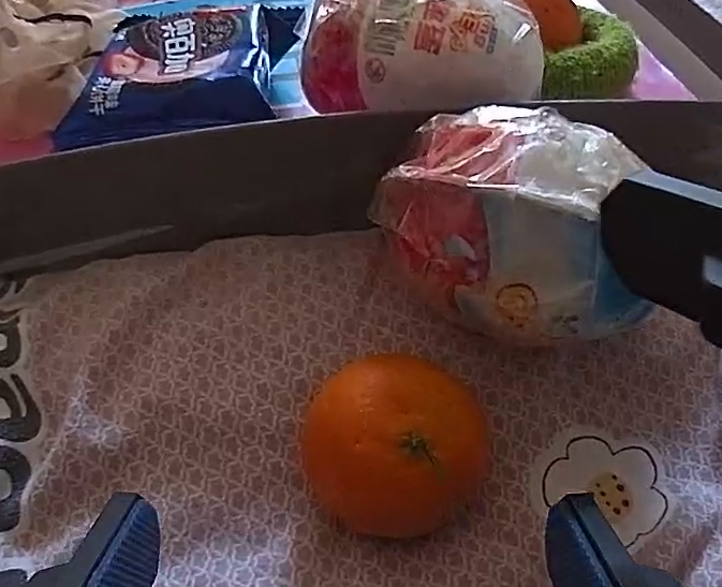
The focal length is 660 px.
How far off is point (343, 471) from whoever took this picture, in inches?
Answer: approximately 4.8 inches
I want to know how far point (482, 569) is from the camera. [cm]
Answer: approximately 12.5 centimetres
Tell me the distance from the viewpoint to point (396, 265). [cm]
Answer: approximately 14.7 centimetres
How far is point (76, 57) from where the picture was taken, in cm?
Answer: approximately 19.5 centimetres
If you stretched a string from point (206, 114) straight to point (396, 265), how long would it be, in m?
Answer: approximately 0.073 metres
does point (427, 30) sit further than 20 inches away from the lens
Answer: no
